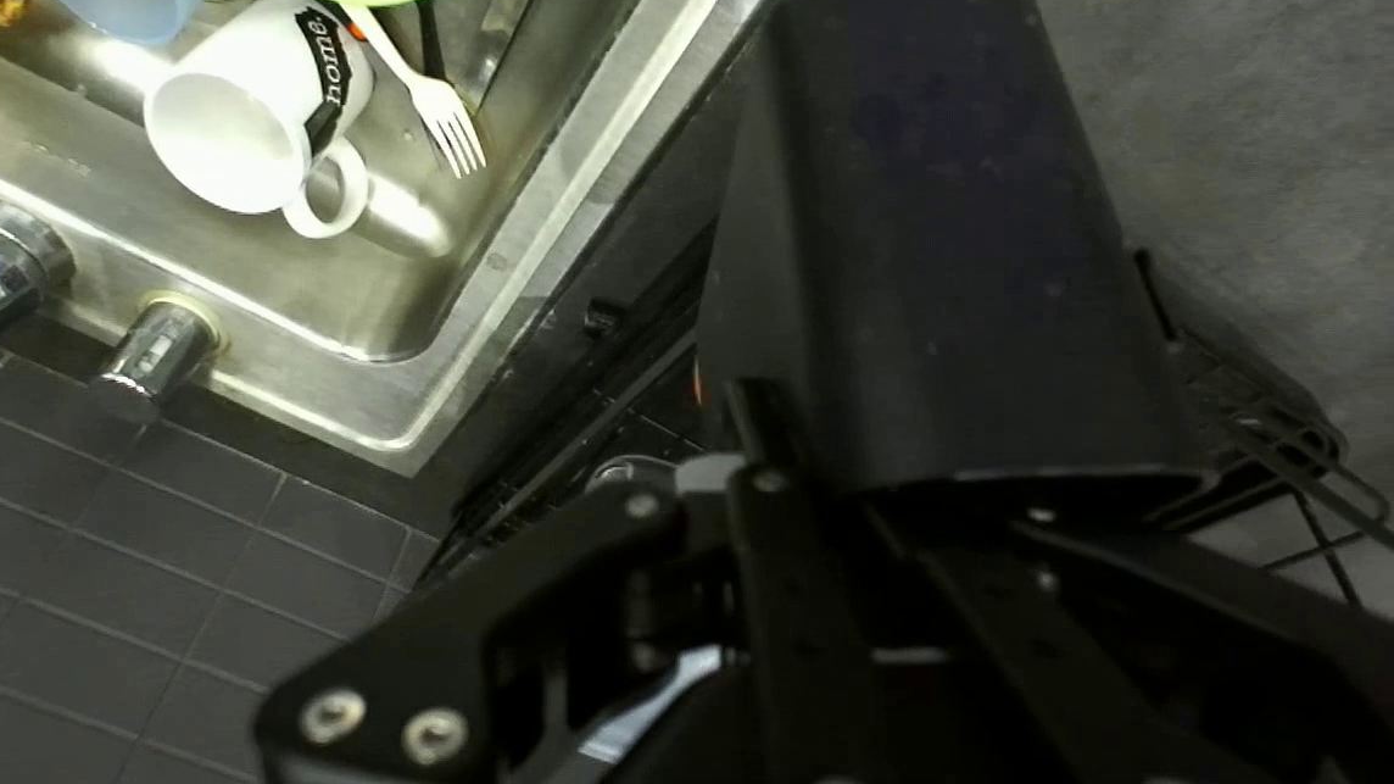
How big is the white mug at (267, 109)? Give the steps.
Actual span ≈ 13.4 cm
Endpoints: (201, 43), (365, 206)
Span in the image = √((365 - 201)² + (206 - 43)²) = 231 px
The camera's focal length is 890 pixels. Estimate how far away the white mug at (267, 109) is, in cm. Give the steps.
Depth = focal length × actual span / span in the image = 890 × 13.4 / 231 = 51.6 cm
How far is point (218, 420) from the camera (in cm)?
61.3
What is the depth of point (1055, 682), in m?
0.082
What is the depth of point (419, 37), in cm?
52.3
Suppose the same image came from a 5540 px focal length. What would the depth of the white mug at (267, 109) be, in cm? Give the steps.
Depth = focal length × actual span / span in the image = 5540 × 13.4 / 231 = 321.4 cm
